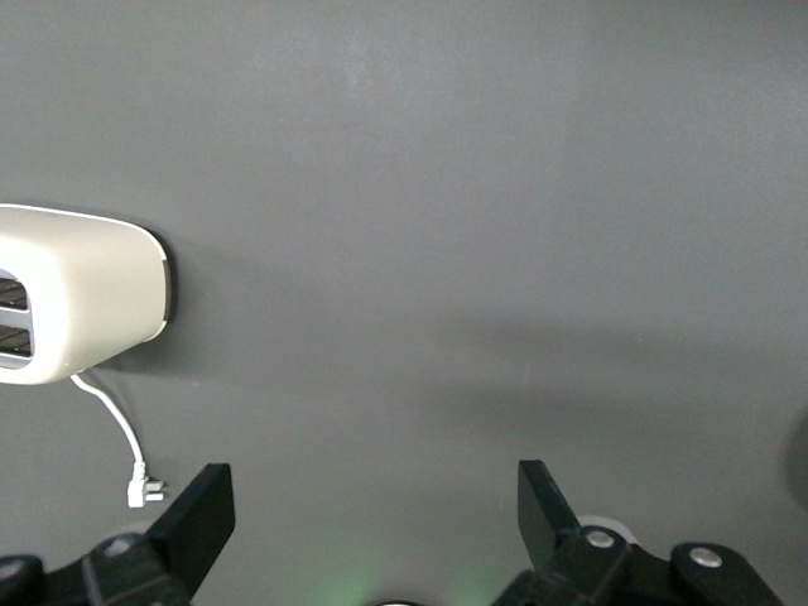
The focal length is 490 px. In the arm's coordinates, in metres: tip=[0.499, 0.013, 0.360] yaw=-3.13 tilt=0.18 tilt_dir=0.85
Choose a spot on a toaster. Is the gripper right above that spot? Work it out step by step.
Toaster: at (77, 311)
Where the gripper would land: (440, 290)
Offset right in the image ≈ -0.294 m
Offset up in the image ≈ 0.011 m, ignoring height (the point only appears below the landing spot because of the viewpoint)
Image right, in the arm's axes = (cos(yaw), sin(yaw)) = (cos(-3.13), sin(-3.13)) = (-1.000, -0.012)
Image up, in the arm's axes = (-sin(yaw), cos(yaw)) = (0.012, -1.000)
Move = offset right * image right + offset up * image up = -0.294 * (-1.000, -0.012) + 0.011 * (0.012, -1.000) = (0.294, -0.007) m
New position = tip + move = (0.499, 0.013) + (0.294, -0.007) = (0.793, 0.006) m
Distance to move = sqrt(0.294^2 + (-0.007)^2) = 0.294 m
Lined up (within 0.02 m)? 0.294 >= 0.02, so no
